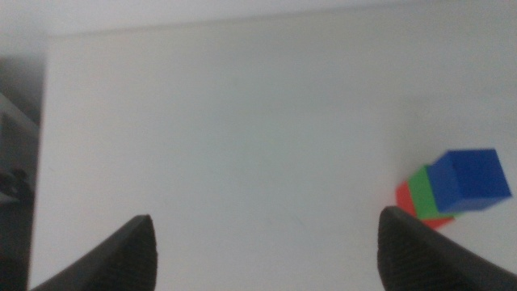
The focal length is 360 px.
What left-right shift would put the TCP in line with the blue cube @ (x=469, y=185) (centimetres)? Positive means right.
+20
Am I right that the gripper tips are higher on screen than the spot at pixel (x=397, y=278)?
yes
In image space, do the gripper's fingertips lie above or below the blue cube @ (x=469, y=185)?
below
